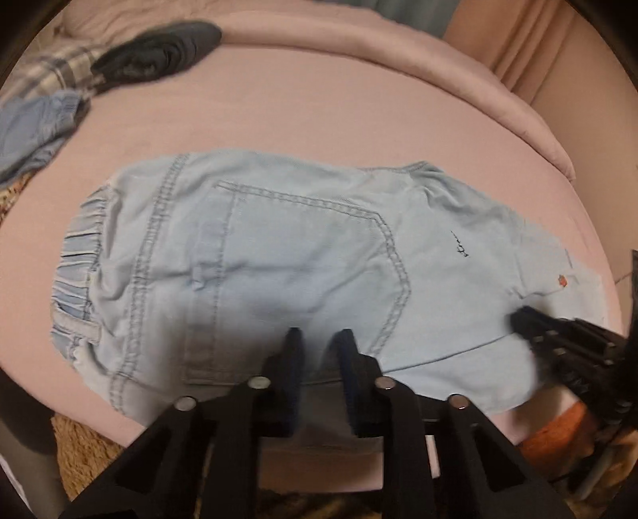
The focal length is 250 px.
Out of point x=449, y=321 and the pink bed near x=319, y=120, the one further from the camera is the pink bed near x=319, y=120.
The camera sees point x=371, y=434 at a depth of 2.6 inches.
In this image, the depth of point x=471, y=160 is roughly 10.0 inches.
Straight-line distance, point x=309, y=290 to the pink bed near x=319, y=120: 7.0 inches.
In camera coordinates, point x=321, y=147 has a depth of 7.4 inches.
